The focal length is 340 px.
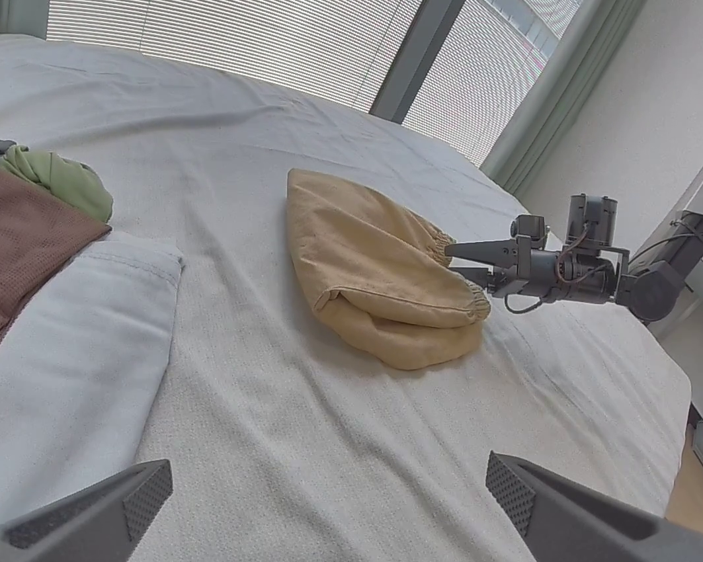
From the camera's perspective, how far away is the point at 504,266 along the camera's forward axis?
37.4 cm

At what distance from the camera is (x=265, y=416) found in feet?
0.724

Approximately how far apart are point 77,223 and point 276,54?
3.947 ft

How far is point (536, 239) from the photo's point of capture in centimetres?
39.5

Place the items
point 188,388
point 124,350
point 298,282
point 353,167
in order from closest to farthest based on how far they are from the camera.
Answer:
point 124,350, point 188,388, point 298,282, point 353,167

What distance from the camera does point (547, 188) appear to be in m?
1.931

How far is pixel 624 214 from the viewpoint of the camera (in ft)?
5.275

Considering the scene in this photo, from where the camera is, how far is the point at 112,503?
0.057 metres

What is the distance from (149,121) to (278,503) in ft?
1.758

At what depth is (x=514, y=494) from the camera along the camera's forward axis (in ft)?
0.245

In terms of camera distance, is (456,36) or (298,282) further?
(456,36)

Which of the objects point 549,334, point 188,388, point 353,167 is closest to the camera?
point 188,388

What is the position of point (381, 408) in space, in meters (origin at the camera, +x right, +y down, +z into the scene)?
(0.026, 0.105, 0.271)

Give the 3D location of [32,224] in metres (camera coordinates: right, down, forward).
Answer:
(-0.233, -0.044, 0.188)

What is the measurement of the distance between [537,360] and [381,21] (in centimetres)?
139.8

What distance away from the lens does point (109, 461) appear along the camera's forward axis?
0.141m

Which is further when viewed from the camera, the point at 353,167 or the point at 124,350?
the point at 353,167

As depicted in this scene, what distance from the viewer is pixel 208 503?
0.161 meters

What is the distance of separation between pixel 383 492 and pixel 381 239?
245mm

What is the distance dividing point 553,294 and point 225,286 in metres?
0.359

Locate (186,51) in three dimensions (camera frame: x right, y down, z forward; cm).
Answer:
(-54.1, -78.4, 94.8)

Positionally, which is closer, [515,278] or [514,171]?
[515,278]
